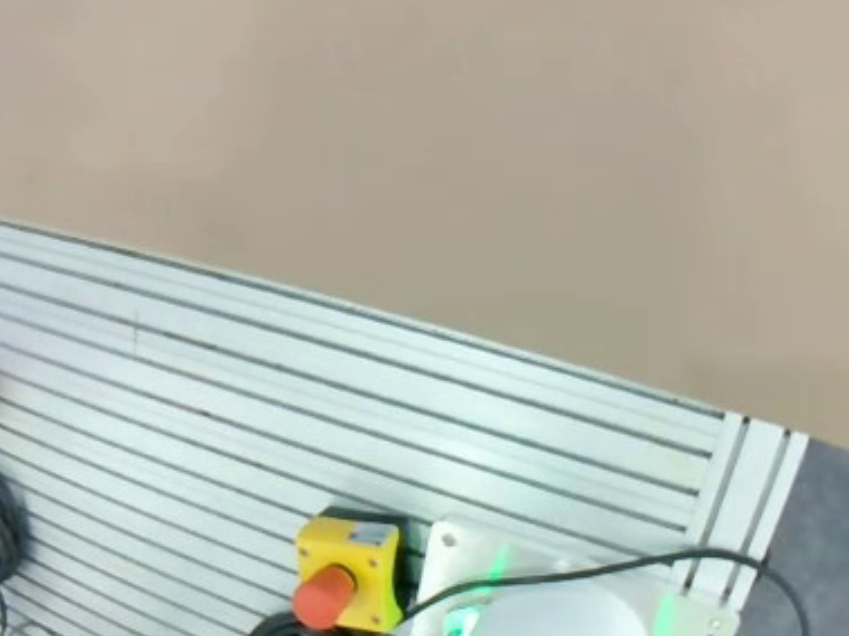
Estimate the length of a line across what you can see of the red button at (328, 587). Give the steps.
Real size ≈ 5.1 cm
Edge pixels: (304, 625), (342, 566)
Apparent size = √((342 − 304)² + (625 − 566)²) = 70 px
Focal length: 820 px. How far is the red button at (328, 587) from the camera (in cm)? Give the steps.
Depth = focal length × real size ÷ apparent size = 820 × 5.1 ÷ 70 = 59.7 cm
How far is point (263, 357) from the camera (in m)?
0.624
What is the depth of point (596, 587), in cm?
59.0
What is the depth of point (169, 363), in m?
0.654
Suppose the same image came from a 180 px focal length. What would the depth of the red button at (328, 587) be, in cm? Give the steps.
Depth = focal length × real size ÷ apparent size = 180 × 5.1 ÷ 70 = 13.1 cm
